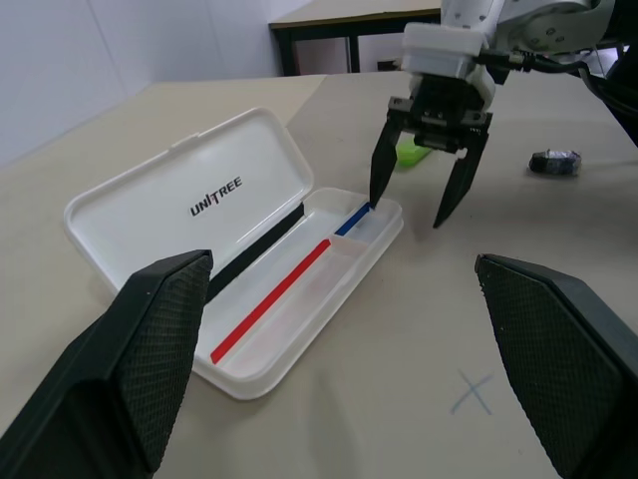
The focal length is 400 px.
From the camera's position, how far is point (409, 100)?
0.984ft

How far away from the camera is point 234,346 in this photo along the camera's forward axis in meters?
0.249

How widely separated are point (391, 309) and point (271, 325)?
0.261ft

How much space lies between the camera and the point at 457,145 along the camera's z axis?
0.981 feet

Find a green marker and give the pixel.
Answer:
[410,154]

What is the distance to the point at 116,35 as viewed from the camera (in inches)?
29.78

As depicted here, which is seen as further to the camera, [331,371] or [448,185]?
[448,185]

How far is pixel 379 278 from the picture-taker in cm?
28.3

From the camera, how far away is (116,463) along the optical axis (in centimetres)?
6.2

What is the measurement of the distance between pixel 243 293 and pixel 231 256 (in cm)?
2.9

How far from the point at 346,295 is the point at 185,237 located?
0.376 feet

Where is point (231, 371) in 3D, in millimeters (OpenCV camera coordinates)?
(-52, 78, 235)

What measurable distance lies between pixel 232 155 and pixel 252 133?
0.027 metres

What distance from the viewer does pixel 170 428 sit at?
0.074 m

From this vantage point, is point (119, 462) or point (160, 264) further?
point (160, 264)

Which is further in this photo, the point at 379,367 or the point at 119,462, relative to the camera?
the point at 379,367

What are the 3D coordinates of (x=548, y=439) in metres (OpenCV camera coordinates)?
(0.043, 0.037, 0.072)

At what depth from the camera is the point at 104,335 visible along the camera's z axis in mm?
62
